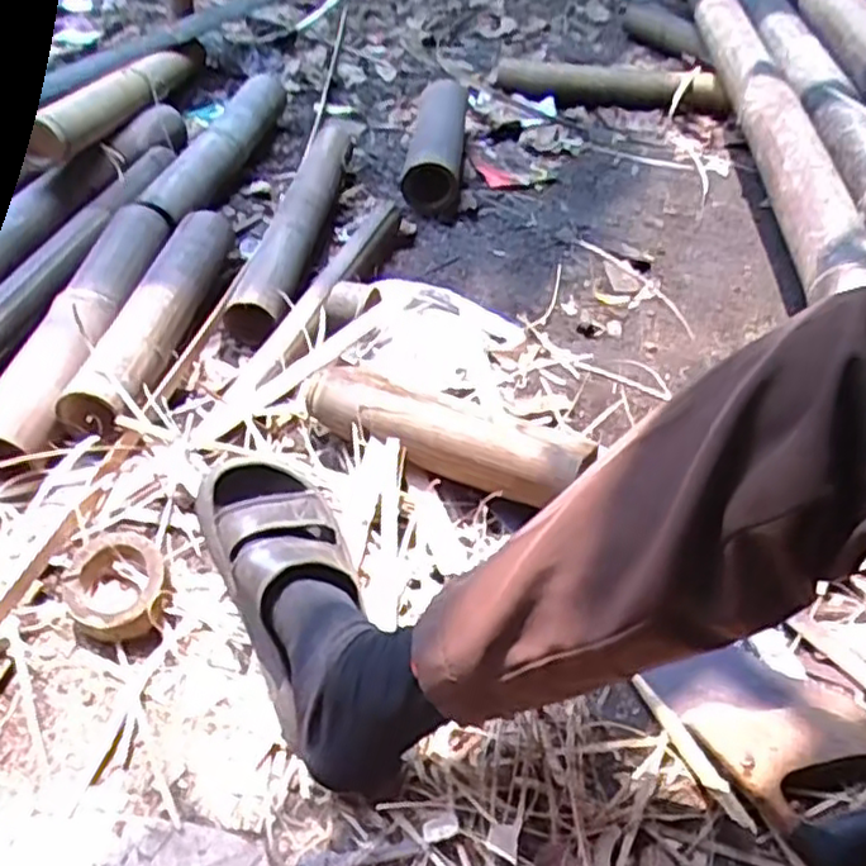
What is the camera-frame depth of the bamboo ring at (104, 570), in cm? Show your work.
Edge pixels: (115, 532), (115, 643)
Real size parallel to the image plane ≈ 9.8 cm
Size in the image = 643 − 532 = 111 px
Focal length ≈ 810 px
Depth = focal length × real size ÷ size in the image = 810 × 9.8 ÷ 111 = 71.5 cm
